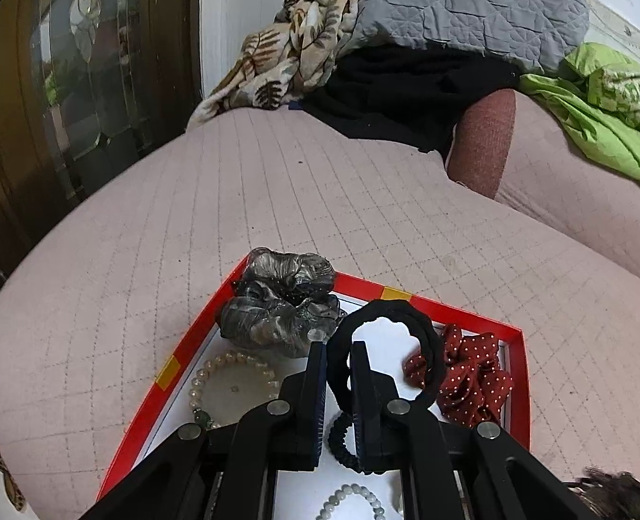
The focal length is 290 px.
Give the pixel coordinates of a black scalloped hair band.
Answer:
(390,351)

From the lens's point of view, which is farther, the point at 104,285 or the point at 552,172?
the point at 552,172

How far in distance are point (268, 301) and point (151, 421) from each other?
12.5 centimetres

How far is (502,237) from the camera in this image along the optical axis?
0.37 m

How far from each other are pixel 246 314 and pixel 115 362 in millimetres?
144

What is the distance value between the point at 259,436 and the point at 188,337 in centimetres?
15.4

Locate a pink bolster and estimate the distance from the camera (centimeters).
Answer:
(577, 186), 37.6 centimeters

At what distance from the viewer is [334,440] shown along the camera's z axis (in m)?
0.16

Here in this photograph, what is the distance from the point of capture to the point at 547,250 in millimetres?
359

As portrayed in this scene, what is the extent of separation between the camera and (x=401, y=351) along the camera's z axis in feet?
0.73

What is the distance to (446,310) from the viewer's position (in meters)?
0.23

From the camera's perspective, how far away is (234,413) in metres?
0.18

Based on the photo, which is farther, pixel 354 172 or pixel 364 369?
pixel 354 172

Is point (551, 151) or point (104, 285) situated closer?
point (104, 285)

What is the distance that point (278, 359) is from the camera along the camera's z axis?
212 mm

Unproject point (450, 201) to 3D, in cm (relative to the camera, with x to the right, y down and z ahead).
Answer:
(20.7, -9.5, 42.4)

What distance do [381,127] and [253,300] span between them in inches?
18.62

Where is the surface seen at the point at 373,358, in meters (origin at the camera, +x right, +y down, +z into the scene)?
(0.042, 0.078, 0.218)

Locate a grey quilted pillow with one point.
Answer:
(473,2)

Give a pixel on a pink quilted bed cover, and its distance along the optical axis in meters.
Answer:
[293, 186], 0.402 meters

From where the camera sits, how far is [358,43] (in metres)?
0.50

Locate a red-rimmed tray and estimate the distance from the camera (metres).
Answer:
[462,316], 0.227 metres
